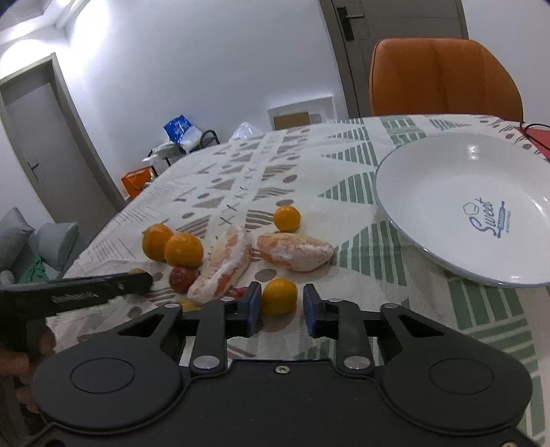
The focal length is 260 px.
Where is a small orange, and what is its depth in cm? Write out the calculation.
Pixel: (278, 294)
Endpoints: (279, 277), (279, 315)
Span in the image = 315 - 277 = 38 px
Actual span: about 2.6 cm
Distance = focal length * actual span / span in the image = 260 * 2.6 / 38 = 17.8 cm
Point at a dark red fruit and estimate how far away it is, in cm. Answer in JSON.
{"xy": [182, 277], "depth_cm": 20.8}
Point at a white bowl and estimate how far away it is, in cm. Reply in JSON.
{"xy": [446, 193], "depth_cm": 20.5}
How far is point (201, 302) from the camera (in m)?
0.191
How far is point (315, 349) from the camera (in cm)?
14.3
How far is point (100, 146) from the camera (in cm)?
206.6
